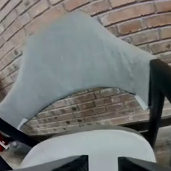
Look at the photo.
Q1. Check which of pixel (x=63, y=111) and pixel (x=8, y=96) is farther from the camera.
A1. Pixel (x=63, y=111).

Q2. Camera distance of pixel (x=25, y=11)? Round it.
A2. 49 centimetres.

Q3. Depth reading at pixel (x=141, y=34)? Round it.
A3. 43 centimetres.

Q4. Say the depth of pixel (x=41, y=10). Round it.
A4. 48 centimetres.

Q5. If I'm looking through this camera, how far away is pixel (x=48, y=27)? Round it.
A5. 36 centimetres.

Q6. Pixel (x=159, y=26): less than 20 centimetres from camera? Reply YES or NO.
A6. NO.

